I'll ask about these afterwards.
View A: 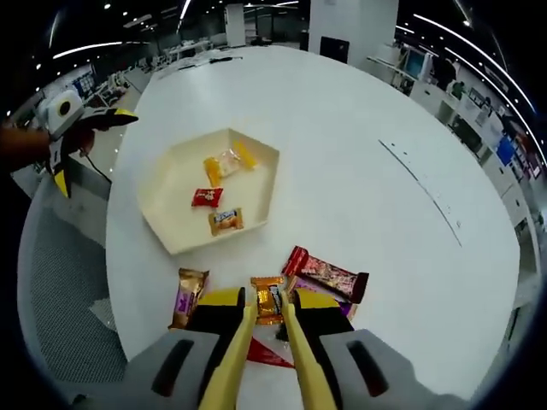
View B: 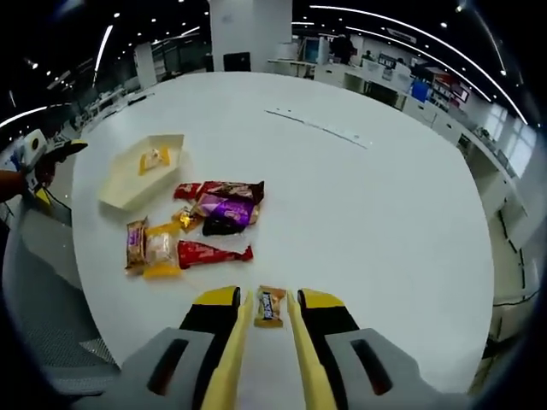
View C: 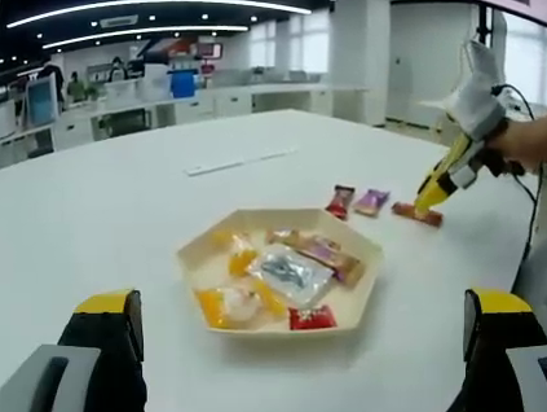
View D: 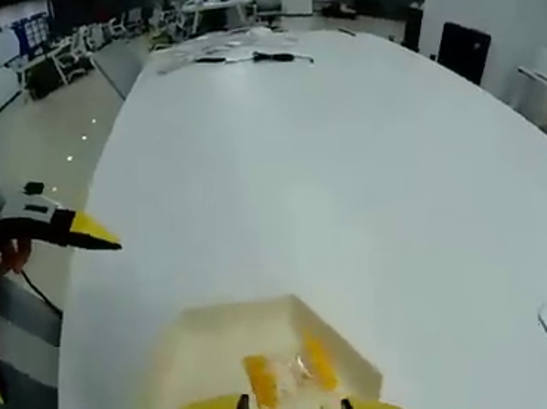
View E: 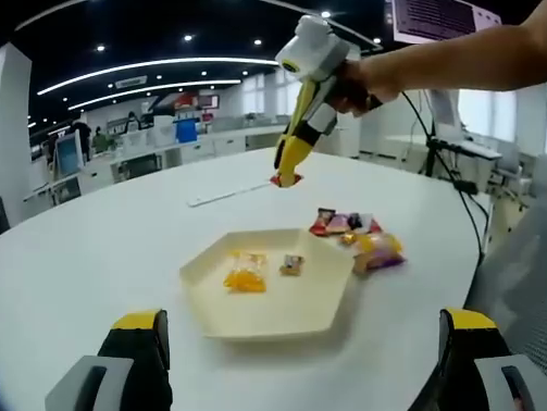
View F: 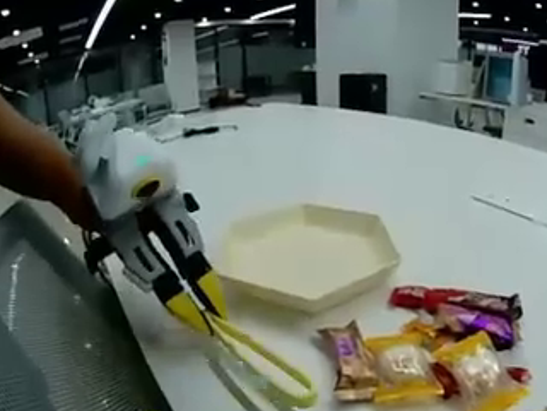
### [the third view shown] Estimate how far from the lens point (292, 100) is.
about 3.290 m

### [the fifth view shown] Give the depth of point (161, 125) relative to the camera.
about 2.221 m

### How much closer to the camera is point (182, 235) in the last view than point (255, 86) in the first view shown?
0.158 m

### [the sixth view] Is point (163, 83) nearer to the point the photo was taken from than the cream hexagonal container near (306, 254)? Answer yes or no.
no

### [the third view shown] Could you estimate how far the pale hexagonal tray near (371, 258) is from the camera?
about 0.287 m

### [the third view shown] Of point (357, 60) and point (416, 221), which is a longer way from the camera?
point (357, 60)

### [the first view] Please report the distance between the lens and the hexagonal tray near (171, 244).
about 0.194 m

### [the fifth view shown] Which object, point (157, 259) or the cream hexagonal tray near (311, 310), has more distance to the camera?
point (157, 259)

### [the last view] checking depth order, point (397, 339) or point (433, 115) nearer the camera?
point (397, 339)

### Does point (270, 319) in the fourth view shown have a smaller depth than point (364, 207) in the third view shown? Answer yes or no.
yes

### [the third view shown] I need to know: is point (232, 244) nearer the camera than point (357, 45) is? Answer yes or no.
yes

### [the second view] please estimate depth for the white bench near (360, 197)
about 0.253 m

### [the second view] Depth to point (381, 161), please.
about 0.319 m

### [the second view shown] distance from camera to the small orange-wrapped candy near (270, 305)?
about 0.157 m

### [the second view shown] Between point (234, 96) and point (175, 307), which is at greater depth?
point (234, 96)

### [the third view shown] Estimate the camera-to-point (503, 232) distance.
about 0.327 m

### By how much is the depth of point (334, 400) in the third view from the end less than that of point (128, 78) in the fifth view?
4.382 m

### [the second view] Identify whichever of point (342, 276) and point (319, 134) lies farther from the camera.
point (319, 134)

